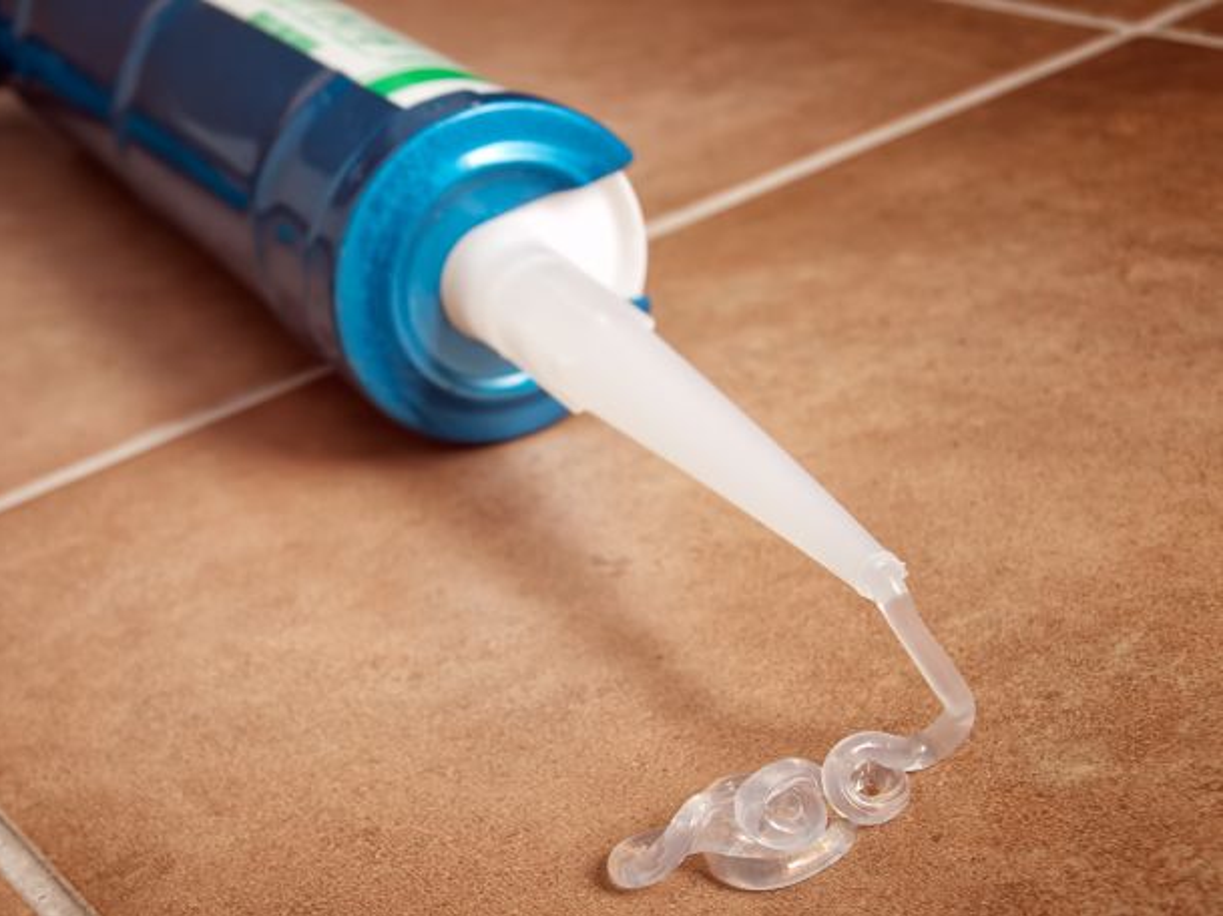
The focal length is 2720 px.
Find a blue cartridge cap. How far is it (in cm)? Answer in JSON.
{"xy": [422, 244], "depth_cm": 41.4}
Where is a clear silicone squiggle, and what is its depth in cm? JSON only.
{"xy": [804, 790], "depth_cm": 33.9}
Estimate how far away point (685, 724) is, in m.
0.363
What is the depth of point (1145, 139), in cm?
46.6
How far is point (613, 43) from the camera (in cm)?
56.3
